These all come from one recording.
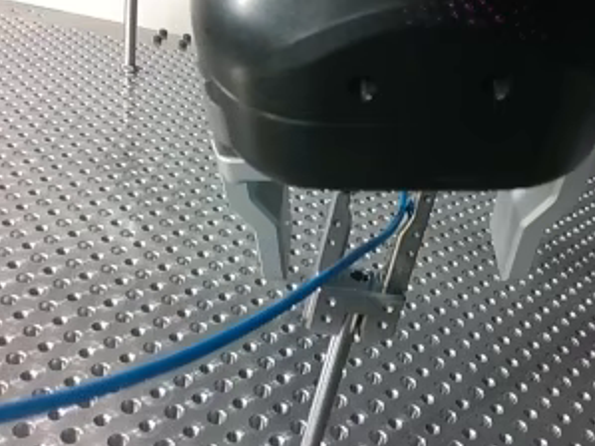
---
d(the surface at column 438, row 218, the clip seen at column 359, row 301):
33.0 cm
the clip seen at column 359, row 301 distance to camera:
19.1 cm
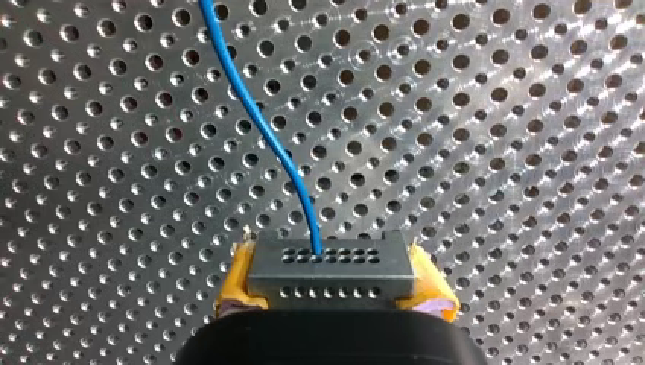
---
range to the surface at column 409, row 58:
24.1 cm
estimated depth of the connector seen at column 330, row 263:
11.7 cm
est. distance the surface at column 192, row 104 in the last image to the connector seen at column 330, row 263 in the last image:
16.9 cm
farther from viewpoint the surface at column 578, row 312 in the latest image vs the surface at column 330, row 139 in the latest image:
the surface at column 578, row 312 in the latest image
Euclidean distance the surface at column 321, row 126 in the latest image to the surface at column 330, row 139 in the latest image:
0.9 cm
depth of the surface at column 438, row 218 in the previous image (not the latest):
50.4 cm
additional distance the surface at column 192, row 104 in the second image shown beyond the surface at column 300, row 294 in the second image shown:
13.6 cm
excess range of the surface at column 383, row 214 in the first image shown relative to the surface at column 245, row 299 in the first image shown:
12.3 cm
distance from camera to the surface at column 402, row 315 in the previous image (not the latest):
38.5 cm
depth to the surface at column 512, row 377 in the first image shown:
34.9 cm
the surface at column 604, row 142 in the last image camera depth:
25.7 cm
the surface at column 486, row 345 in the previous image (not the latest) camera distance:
37.2 cm
